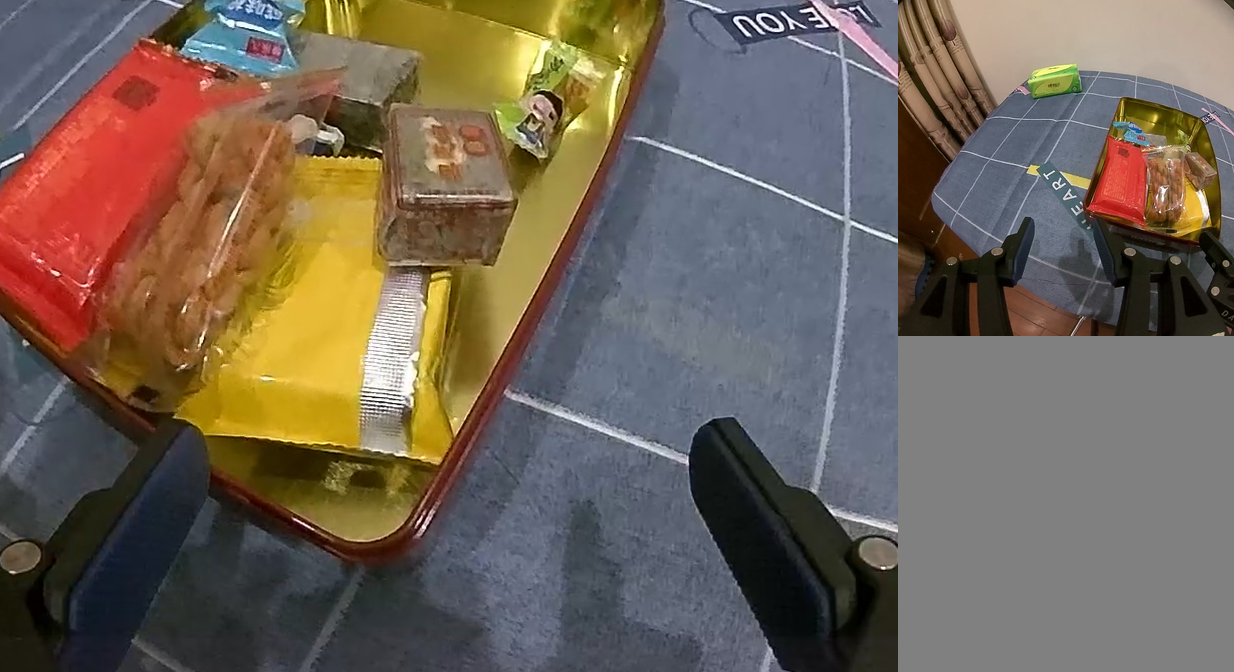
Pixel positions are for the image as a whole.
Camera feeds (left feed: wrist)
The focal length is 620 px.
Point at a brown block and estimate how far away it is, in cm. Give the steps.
Location: (448, 183)
Edges: (382, 185), (514, 190)
Size in pixels = √((514 − 382)² + (190 − 185)²) = 132 px
True size ≈ 3.3 cm
Distance = focal length × true size / size in pixels = 620 × 3.3 / 132 = 15.5 cm
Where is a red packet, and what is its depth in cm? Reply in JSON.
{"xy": [81, 193], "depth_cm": 16.4}
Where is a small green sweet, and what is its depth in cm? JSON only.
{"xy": [548, 102], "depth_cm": 23.3}
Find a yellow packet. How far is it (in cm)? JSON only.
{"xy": [313, 363], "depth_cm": 14.6}
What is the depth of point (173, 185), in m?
0.176
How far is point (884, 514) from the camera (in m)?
0.157
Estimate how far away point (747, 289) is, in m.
0.208
